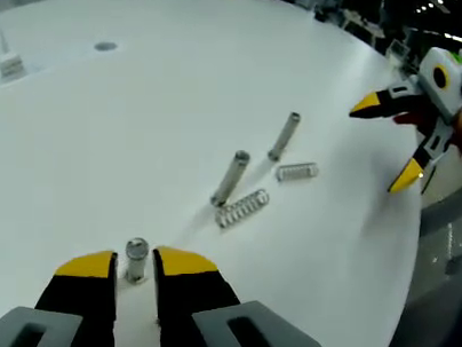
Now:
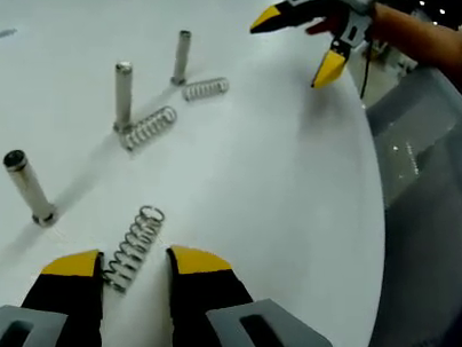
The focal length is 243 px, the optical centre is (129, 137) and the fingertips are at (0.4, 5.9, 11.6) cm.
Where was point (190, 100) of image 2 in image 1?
[282, 180]
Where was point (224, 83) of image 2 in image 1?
[314, 168]
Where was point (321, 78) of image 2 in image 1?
[398, 185]
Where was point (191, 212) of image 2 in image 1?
[260, 289]
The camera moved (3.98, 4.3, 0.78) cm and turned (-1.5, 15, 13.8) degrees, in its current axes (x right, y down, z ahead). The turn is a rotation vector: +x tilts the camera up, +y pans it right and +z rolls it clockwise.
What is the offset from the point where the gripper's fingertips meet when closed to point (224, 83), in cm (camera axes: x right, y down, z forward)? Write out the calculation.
Match in image 1: (314, 168)
Lens distortion: noticeable, but triangulation still works here
With the camera's turn undone = (314, 168) rotated by (1.5, -15, -13.8) degrees = (230, 126)
Shift in y = 126 − 83 = 43 px
Pixels from centre = 126 − 137 = -11 px
Depth = (focal length × move down − pixels from centre × move ahead) ÷ shift = (243 × 4.3 − (-11) × 0.78) ÷ 43 = (1044.9 − (-8.58)) ÷ 43 = 1053.48 ÷ 43 = 24.5 cm
Right of the camera ≈ 10.3 cm
Down from the camera ≈ -5.9 cm
From the fingertips = (right, down, depth) − fingertips = (10.3, -5.9, 24.5) − (0.4, 5.9, 11.6) = (9.9, -11.8, 12.9) cm
Between the fingers? no
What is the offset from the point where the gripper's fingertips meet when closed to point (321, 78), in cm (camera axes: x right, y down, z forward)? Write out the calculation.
Match in image 1: (398, 185)
Lens distortion: too large to triangulate
Depth ≈ 17.4 cm
Right of the camera ≈ 18.4 cm
Down from the camera ≈ -5.7 cm
From the fingertips = (right, down, depth) − fingertips = (18.4, -5.7, 17.4) − (0.4, 5.9, 11.6) = (18.0, -11.6, 5.8) cm
Between the fingers? no
